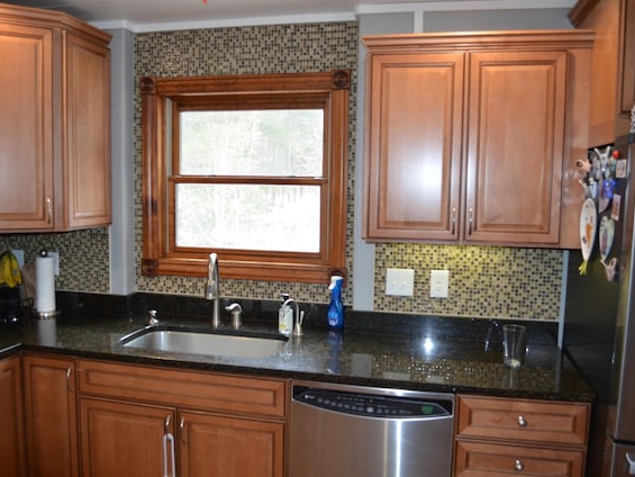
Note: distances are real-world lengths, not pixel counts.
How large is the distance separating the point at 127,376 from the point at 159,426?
0.24 metres

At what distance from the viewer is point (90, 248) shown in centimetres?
283

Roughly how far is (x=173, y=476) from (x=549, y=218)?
5.97 feet

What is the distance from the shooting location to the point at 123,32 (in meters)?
2.69

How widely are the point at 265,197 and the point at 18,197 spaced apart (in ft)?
3.77

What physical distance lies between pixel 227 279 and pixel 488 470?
4.91 ft

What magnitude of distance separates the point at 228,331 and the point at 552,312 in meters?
1.49

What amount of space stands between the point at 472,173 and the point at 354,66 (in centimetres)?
81

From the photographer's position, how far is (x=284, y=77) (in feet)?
8.54

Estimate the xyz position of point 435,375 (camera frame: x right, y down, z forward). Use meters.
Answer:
(0.44, 0.51, 2.01)

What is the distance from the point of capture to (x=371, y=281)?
2542 millimetres

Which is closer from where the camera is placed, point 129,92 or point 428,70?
point 428,70

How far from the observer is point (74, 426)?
2.25 metres

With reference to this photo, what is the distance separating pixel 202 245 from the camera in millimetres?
2869

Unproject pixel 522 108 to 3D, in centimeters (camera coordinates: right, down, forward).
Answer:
(79, -50, 211)

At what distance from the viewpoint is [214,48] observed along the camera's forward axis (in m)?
2.67

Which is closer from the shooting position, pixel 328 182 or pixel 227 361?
pixel 227 361

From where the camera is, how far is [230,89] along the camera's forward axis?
2662mm

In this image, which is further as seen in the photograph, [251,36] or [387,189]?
[251,36]

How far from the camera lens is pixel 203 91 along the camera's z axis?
2697mm

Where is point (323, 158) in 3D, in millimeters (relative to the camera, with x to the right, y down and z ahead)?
(27, -401, 2676)
